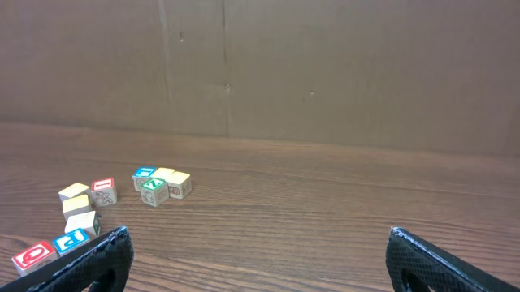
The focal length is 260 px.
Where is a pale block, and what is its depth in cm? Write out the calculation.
Pixel: (154, 195)
Edge pixels: (152, 178), (156, 206)
Size in the image = √((156 − 152)² + (206 − 178)²) = 28 px
True size ≈ 4.3 cm
Distance = focal length × true size / size in the image = 260 × 4.3 / 28 = 39.9 cm
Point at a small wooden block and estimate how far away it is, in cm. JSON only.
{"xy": [38, 255], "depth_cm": 28.3}
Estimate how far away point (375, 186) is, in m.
0.456
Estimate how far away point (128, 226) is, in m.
0.366
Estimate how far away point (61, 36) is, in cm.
62.3
